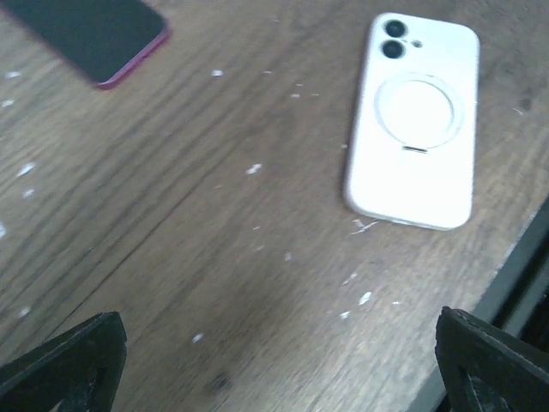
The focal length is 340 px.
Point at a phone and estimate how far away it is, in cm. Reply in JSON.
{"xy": [410, 163], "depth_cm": 20.8}
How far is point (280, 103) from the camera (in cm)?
23.1
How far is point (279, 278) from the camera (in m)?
0.20
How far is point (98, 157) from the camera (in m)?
0.22
